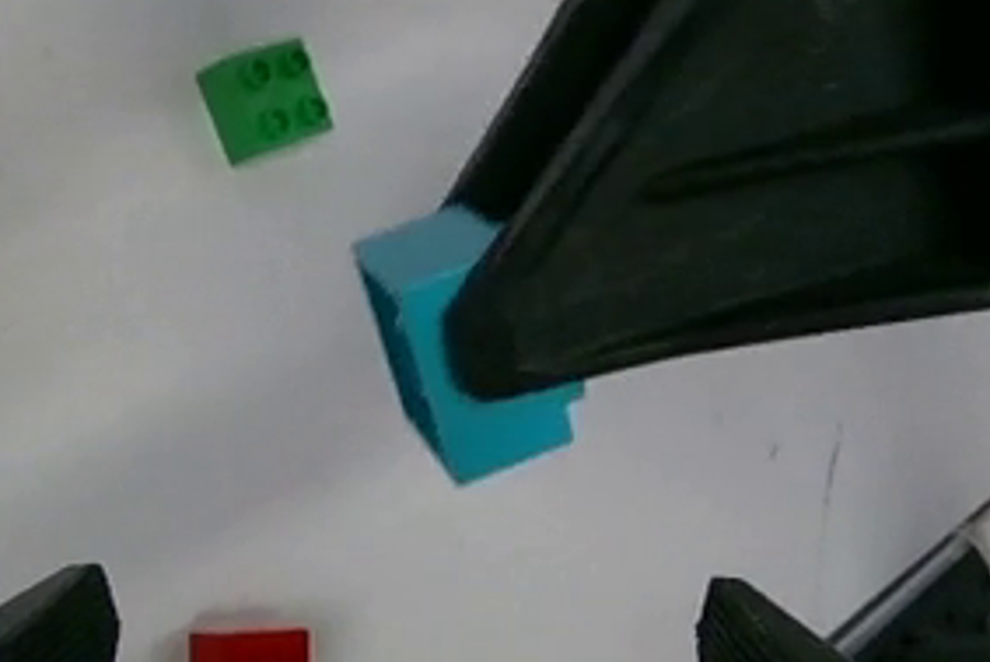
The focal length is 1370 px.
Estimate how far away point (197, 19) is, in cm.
43.5
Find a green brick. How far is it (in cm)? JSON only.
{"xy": [267, 106], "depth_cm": 43.0}
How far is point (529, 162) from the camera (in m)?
0.217
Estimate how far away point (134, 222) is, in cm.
41.5
